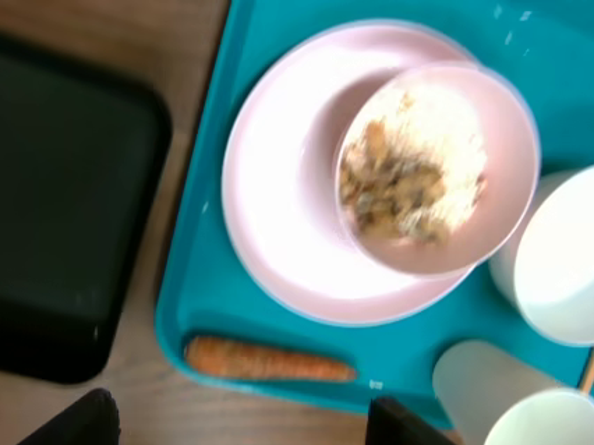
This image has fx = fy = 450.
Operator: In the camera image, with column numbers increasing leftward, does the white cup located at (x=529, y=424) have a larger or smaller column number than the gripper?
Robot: smaller
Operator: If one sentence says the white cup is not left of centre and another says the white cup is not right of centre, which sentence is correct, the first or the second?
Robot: the first
